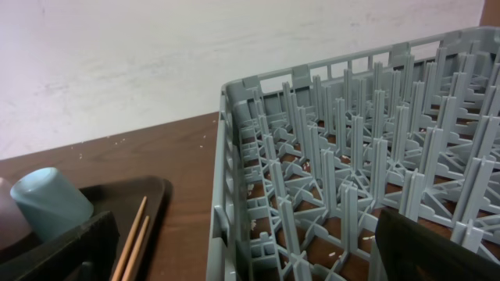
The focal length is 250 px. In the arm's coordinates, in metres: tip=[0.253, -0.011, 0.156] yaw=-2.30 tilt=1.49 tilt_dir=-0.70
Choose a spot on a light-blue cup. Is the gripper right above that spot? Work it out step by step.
Light-blue cup: pixel (56, 208)
Going straight down, the gripper lands: below the image
Offset right in the image ≈ -0.289 m
Offset up in the image ≈ 0.178 m
Image right, in the arm's axes = (cos(yaw), sin(yaw)) = (cos(-2.30), sin(-2.30)) = (-0.666, -0.746)
Image up, in the arm's axes = (-sin(yaw), cos(yaw)) = (0.746, -0.666)
Move = offset right · image right + offset up · image up = -0.289 · (-0.666, -0.746) + 0.178 · (0.746, -0.666) = (0.325, 0.097) m
New position = tip + move = (0.253, -0.011) + (0.325, 0.097) = (0.578, 0.086) m
Distance to move = √(0.325² + 0.097²) = 0.339 m
Lined up (within 0.02 m)? 0.339 ≥ 0.02, so no
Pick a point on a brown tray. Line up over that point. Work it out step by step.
Brown tray: pixel (117, 196)
Going straight down, the gripper lands: below the image
Offset right in the image ≈ -0.253 m
Offset up in the image ≈ 0.239 m
Image right, in the arm's axes = (cos(yaw), sin(yaw)) = (cos(-2.30), sin(-2.30)) = (-0.666, -0.746)
Image up, in the arm's axes = (-sin(yaw), cos(yaw)) = (0.746, -0.666)
Move = offset right · image right + offset up · image up = -0.253 · (-0.666, -0.746) + 0.239 · (0.746, -0.666) = (0.347, 0.030) m
New position = tip + move = (0.253, -0.011) + (0.347, 0.030) = (0.600, 0.019) m
Distance to move = √(0.347² + 0.030²) = 0.348 m
Lined up before moving (within 0.02 m)? 0.348 ≥ 0.02, so no
